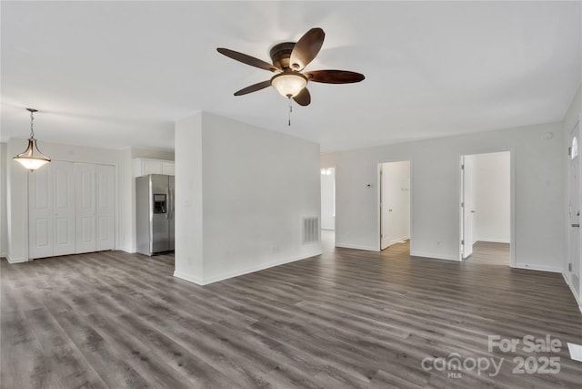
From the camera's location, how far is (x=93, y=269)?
16.9 ft

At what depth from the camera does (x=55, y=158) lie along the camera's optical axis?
20.4 feet

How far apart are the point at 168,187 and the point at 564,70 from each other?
689 cm

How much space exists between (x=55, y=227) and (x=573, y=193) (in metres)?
9.35

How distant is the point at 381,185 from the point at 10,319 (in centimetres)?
659

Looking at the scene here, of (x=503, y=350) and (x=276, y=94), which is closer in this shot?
(x=503, y=350)

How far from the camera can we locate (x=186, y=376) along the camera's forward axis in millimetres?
2002

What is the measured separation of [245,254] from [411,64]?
11.7ft

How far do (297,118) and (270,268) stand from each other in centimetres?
262

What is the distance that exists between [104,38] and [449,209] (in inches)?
238

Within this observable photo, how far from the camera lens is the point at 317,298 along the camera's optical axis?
11.6 feet

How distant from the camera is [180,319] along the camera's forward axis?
296 centimetres

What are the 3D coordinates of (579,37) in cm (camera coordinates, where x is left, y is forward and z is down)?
(-227, 222, -123)

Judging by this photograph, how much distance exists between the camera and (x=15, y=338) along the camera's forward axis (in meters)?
2.58

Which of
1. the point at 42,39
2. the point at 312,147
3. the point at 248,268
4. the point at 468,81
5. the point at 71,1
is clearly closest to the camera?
the point at 71,1

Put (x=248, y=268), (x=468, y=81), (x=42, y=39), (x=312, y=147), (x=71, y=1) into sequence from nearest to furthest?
(x=71, y=1), (x=42, y=39), (x=468, y=81), (x=248, y=268), (x=312, y=147)

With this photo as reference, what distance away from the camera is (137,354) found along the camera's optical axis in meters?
2.29

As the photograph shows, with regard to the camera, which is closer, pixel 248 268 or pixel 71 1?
pixel 71 1

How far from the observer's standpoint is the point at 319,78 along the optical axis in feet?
7.69

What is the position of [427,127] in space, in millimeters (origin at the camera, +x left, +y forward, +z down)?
(-2448, 5059, -1188)

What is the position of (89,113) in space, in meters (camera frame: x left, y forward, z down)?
(2.94, 4.13, -1.18)

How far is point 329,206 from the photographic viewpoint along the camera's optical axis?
38.5 feet

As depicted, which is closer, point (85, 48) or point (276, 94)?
point (85, 48)
